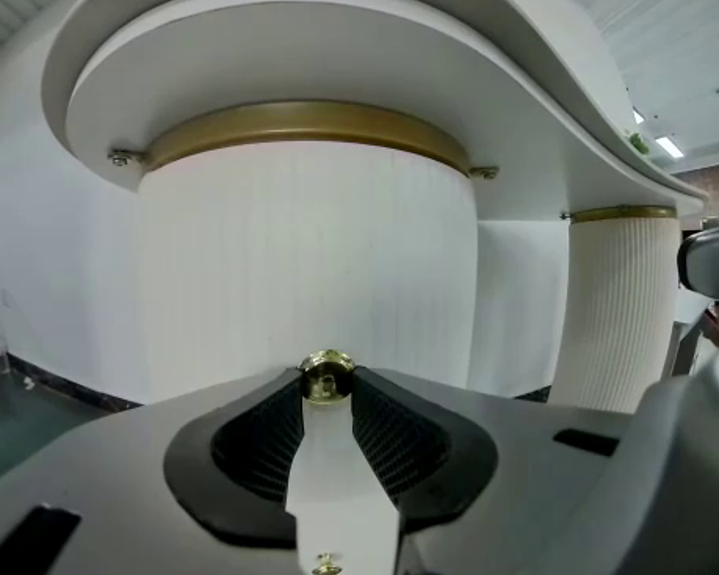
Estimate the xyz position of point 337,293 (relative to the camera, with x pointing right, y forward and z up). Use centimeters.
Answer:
(-1.2, 12.6, -0.3)

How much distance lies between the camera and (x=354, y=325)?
12.9 centimetres

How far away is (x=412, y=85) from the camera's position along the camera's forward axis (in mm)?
96

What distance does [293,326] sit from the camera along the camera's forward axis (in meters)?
0.118

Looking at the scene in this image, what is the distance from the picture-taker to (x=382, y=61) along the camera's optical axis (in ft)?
0.260

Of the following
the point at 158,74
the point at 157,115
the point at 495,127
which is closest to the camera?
the point at 158,74

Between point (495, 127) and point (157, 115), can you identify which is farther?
point (495, 127)

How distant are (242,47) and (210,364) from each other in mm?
162

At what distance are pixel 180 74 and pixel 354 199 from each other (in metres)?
0.114

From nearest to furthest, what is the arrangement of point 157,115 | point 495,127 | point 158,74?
point 158,74
point 157,115
point 495,127

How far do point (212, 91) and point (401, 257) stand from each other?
14.1cm

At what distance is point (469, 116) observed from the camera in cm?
12.4

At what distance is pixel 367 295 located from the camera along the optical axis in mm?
128

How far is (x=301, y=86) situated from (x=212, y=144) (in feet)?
0.204

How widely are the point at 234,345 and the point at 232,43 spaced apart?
0.150m

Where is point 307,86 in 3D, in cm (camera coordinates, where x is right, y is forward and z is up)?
(-2.4, 9.4, 10.3)

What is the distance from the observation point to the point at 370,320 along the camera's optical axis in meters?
0.130

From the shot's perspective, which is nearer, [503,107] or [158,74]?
[158,74]

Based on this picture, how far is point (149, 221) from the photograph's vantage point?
114 mm

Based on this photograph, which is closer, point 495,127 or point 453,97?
point 453,97

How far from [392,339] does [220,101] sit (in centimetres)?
16.9

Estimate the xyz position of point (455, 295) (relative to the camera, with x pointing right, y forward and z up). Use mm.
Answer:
(64, 158, -6)

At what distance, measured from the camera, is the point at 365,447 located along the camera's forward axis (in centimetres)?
10.7
